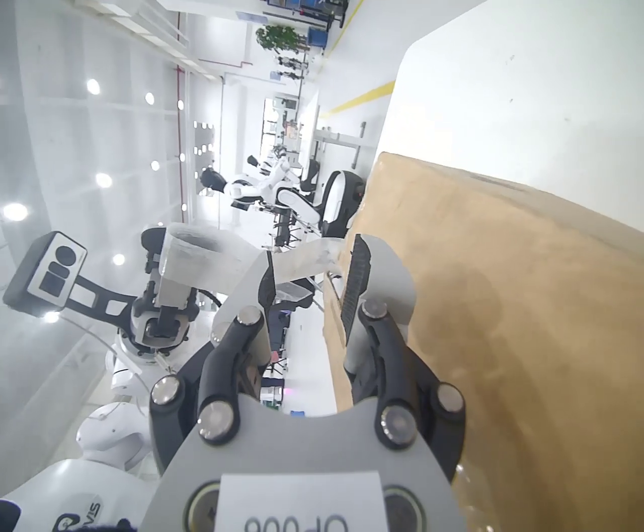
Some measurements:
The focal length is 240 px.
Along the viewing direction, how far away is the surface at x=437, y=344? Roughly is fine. The surface at x=437, y=344 sits about 11 cm away.
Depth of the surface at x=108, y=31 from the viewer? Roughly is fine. About 372 cm from the camera.
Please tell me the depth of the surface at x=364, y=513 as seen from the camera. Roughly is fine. Roughly 4 cm from the viewpoint.
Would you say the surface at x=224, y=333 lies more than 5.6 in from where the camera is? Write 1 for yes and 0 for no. 0
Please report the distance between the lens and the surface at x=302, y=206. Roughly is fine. Its depth is about 249 cm.
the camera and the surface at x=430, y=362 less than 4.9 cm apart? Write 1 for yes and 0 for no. 0
